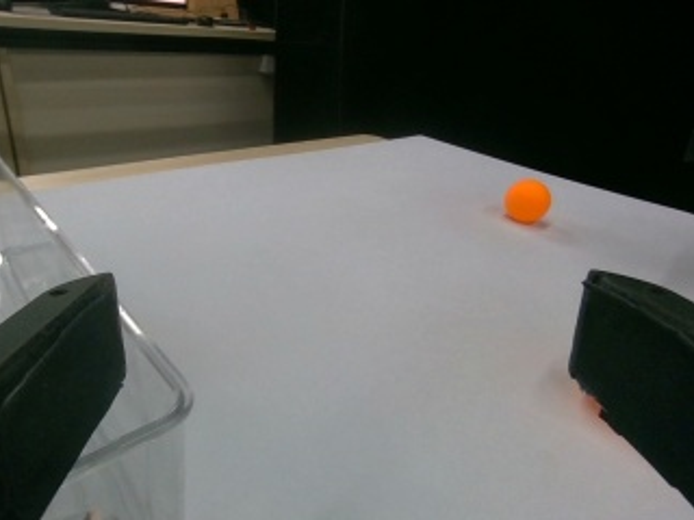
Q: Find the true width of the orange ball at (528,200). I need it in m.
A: 0.040 m
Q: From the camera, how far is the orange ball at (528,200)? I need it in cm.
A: 42.4 cm
